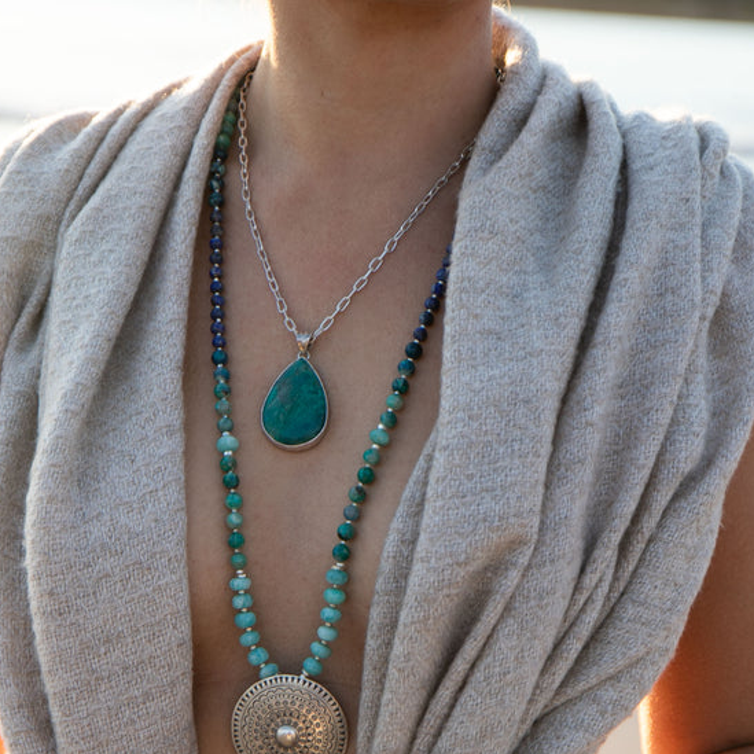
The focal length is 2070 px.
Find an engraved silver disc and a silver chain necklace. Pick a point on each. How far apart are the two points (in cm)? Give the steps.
Engraved silver disc: at (289, 731), depth ~ 90.8 cm
Silver chain necklace: at (300, 375), depth ~ 94.9 cm
Offset in the image plane ~ 15.8 cm
Depth offset = 94.9 - 90.8 = 4.1 cm
Straight-line distance = sqrt(offset in the image plane**2 + depth offset**2) = sqrt(15.8**2 + 4.1**2) = 16.3 cm
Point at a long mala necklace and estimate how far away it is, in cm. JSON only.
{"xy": [278, 698], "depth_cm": 90.7}
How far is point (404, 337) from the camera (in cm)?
96.1
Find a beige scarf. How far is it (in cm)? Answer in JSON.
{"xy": [477, 519], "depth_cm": 86.7}
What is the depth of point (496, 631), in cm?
87.8
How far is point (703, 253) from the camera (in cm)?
91.6
